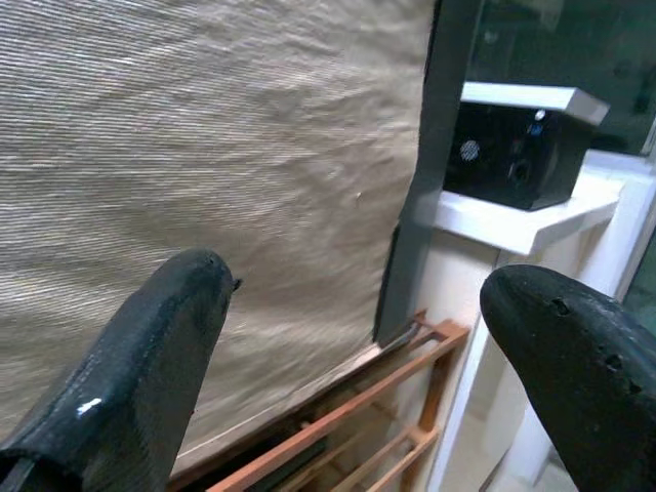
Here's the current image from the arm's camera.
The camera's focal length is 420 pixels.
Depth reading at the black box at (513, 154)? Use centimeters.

57.2

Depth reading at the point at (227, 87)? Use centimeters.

20.7

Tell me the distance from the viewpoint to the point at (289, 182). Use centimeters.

25.4

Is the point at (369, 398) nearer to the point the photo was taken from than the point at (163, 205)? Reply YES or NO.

NO.

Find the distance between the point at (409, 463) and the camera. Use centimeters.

56.1

